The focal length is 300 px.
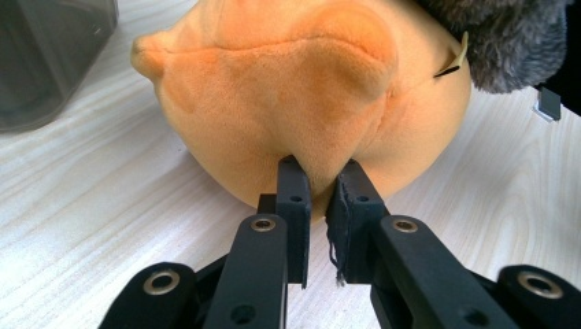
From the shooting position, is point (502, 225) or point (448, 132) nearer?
point (448, 132)

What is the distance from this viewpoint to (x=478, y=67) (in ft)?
0.47

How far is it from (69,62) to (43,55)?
23 mm

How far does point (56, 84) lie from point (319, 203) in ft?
0.50

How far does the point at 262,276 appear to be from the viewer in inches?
2.21

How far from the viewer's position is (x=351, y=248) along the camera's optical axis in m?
0.08

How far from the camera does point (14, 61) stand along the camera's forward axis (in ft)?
0.42

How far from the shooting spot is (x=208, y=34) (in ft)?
0.32

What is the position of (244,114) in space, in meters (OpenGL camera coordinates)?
(-0.015, 0.017, -0.100)

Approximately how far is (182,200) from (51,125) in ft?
0.28

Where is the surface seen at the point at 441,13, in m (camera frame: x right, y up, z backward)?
(0.060, 0.060, -0.118)

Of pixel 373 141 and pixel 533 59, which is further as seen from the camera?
pixel 533 59

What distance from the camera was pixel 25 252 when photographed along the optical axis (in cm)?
12.6

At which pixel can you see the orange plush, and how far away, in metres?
[302, 103], 0.089 metres

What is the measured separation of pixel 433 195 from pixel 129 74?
216mm

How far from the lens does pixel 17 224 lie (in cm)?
13.2

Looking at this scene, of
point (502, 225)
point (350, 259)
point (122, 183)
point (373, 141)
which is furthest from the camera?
point (502, 225)

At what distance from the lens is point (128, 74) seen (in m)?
0.19
